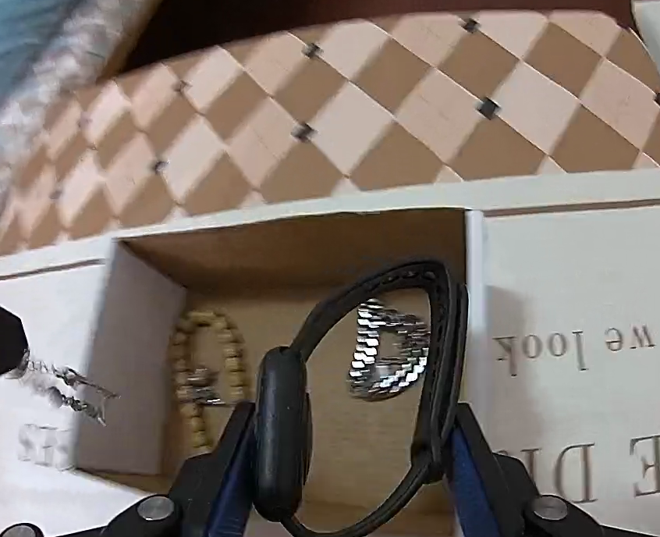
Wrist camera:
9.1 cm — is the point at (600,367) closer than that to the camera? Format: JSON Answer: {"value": false}
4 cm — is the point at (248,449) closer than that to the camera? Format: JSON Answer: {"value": false}
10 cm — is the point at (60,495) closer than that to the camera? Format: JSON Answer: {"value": false}
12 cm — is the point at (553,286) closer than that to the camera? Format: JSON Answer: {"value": false}
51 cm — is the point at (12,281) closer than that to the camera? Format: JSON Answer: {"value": true}
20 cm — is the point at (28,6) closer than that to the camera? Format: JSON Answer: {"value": false}
